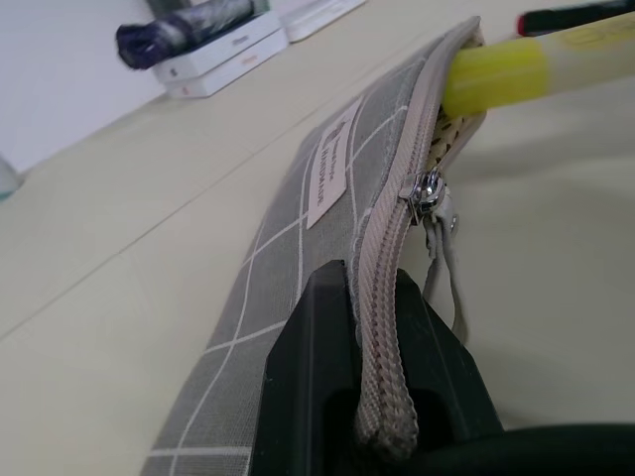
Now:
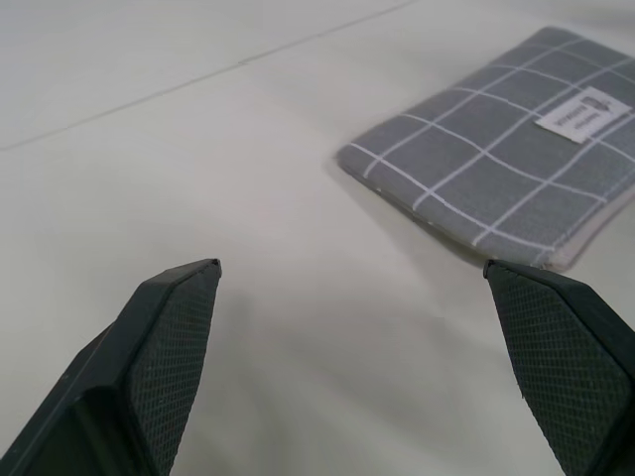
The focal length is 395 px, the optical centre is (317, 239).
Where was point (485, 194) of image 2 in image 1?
hidden
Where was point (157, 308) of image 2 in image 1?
on the gripper
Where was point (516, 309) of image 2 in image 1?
on the gripper
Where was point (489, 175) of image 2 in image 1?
hidden
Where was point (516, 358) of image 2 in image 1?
on the gripper
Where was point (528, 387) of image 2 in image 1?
on the gripper
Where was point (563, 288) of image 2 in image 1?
on the gripper
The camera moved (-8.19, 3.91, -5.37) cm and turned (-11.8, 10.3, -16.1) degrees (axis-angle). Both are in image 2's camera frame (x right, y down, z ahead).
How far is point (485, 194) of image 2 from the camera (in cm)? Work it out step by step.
Match in image 1: hidden, so can't triangulate
Depth ≈ 18.8 cm
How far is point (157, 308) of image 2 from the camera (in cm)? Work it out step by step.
Match in image 1: it moves with the camera, so can't triangulate
Depth ≈ 6.8 cm
